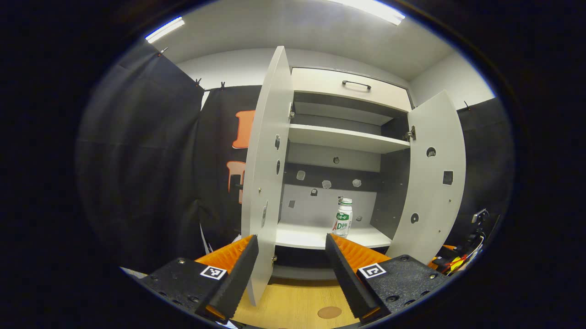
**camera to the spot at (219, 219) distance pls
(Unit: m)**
about 0.907 metres

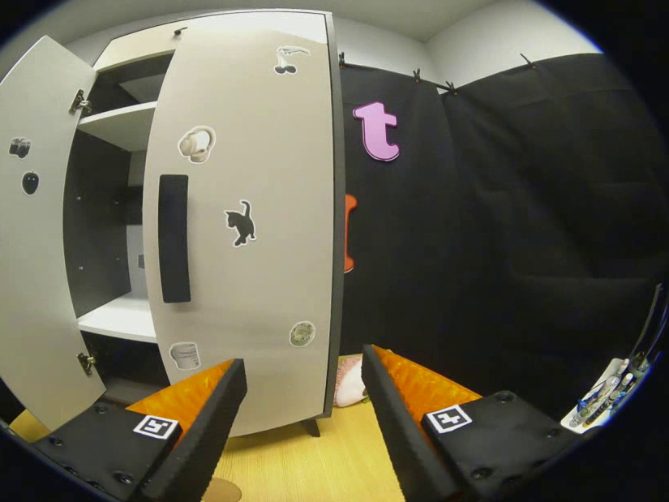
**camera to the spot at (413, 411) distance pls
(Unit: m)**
about 0.081 metres

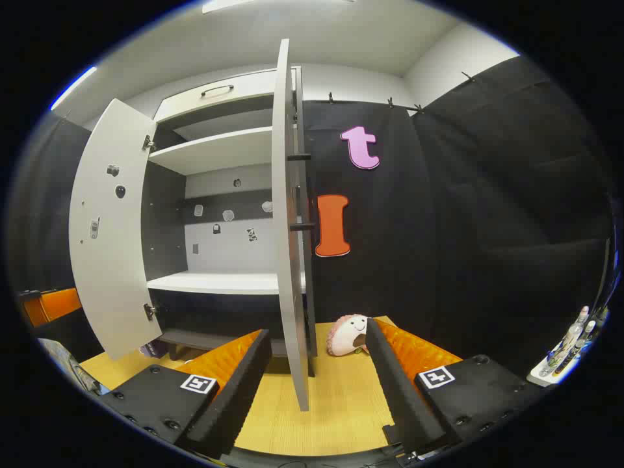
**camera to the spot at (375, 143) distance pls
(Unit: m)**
about 0.939 metres

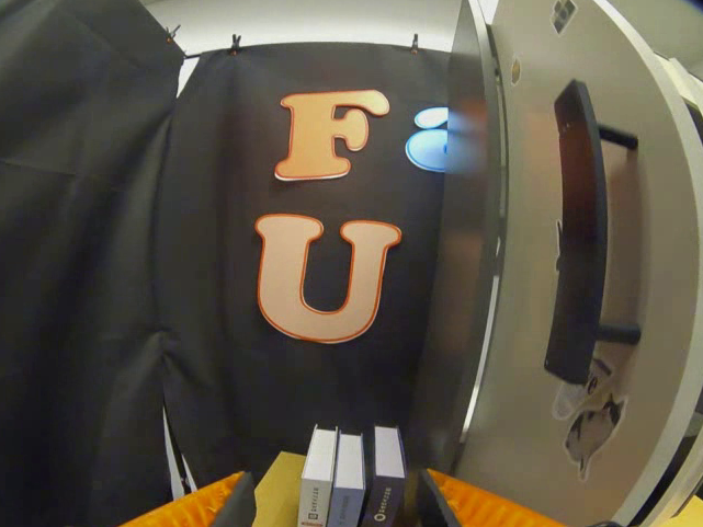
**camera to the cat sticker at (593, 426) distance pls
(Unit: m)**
about 0.111 metres

